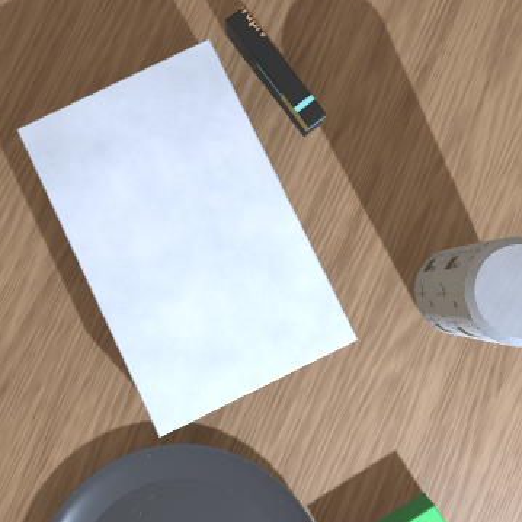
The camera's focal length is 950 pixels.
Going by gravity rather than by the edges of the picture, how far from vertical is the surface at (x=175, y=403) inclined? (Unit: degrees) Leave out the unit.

90

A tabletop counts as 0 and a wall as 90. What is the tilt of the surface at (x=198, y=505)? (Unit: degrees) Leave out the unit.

0

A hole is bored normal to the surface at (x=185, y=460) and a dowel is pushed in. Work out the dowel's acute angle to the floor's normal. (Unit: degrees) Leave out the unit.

21

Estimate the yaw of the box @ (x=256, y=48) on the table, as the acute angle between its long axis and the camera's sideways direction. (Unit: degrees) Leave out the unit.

53

